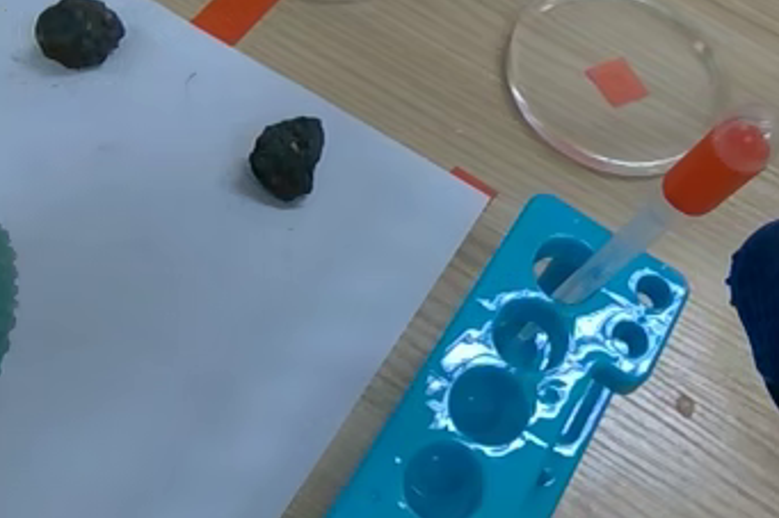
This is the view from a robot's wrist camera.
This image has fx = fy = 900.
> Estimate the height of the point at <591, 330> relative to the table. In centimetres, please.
It's 7.2 cm up.
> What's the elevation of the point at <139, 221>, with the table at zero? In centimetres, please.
It's 0.0 cm up.
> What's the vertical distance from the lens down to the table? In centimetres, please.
It's 27.9 cm up.
